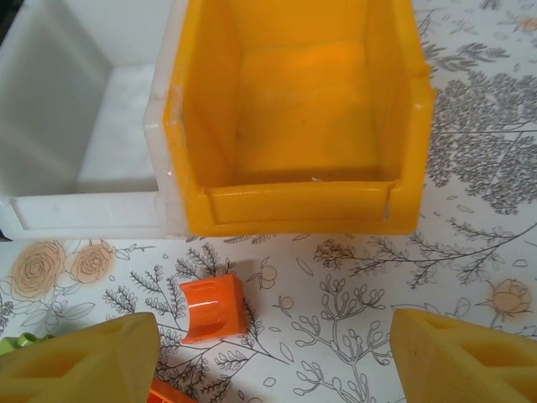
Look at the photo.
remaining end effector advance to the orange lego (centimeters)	6.5
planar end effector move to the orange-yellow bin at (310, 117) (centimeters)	right by 2.9 / up by 2.7
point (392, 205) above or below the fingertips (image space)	above
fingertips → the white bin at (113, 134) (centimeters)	22.8
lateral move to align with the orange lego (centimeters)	left by 3.0
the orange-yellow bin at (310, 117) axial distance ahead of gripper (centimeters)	16.7
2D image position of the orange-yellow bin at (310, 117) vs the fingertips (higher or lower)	higher
